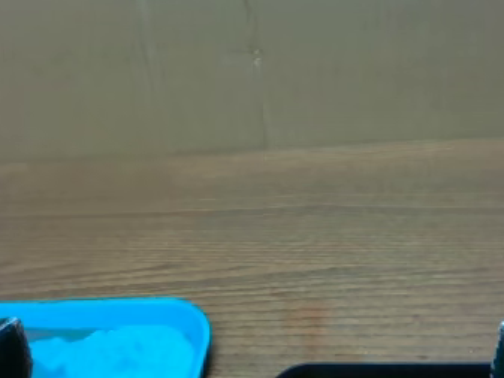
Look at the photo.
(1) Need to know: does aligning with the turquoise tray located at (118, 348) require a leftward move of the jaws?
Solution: yep
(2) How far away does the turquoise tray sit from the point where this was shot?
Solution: 0.356 m
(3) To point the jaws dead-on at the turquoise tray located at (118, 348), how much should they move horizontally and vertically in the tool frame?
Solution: left: 0.105 m, down: 0.199 m
